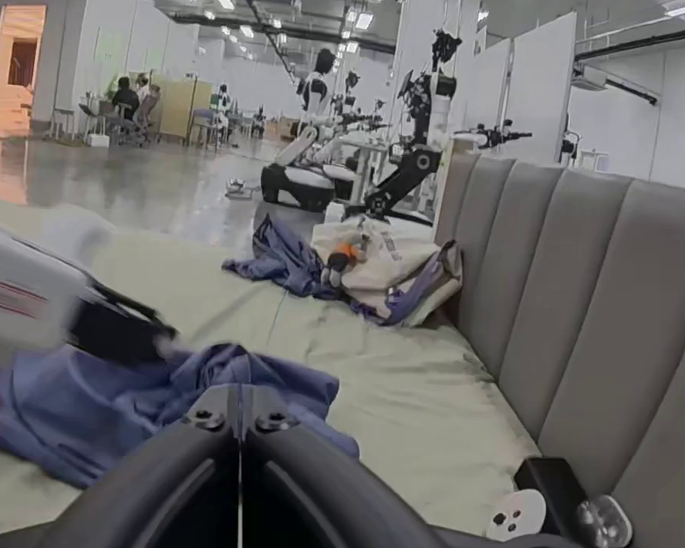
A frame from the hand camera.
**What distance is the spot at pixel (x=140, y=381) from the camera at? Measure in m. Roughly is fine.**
0.4 meters

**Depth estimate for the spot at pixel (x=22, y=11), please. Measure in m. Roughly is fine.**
4.9 meters

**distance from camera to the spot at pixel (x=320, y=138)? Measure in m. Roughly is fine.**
4.4 meters

